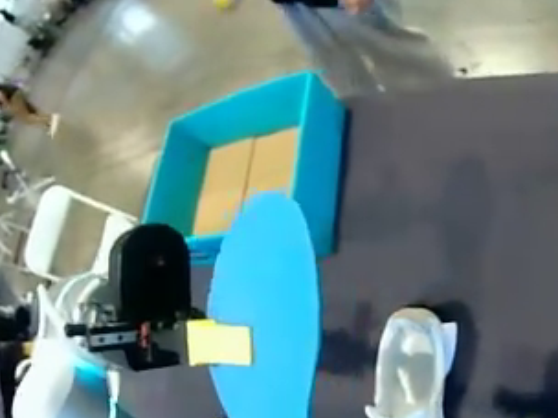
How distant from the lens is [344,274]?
620mm

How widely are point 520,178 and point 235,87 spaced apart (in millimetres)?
2181

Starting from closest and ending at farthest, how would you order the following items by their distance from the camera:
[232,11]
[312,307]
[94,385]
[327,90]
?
[312,307], [94,385], [327,90], [232,11]

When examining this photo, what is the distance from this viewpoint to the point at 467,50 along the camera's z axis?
64.20 inches

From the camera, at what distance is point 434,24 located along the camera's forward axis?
1809 mm

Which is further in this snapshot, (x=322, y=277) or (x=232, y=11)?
(x=232, y=11)

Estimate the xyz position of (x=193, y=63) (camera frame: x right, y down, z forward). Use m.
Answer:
(-0.730, -1.190, 2.945)

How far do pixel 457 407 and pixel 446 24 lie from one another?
194.5 centimetres

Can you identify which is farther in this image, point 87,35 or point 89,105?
point 87,35

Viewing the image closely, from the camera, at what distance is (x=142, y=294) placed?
0.28m

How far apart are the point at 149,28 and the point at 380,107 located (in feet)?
14.05

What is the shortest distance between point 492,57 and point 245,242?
1.81 meters

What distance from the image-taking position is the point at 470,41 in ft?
5.39

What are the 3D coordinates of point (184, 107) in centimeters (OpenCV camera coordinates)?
(-70.9, -75.6, 272.3)

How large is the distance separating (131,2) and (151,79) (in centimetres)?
308.7

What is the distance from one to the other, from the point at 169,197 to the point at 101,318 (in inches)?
21.38

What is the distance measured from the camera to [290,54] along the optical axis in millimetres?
2274

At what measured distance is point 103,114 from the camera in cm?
373.3

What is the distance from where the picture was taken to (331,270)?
63.6 cm

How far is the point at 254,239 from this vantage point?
8.93 inches

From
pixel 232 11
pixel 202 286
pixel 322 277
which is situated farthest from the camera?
pixel 232 11

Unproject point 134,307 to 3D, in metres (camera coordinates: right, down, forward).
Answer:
(-0.112, 0.068, 0.273)

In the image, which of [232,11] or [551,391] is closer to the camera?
[551,391]
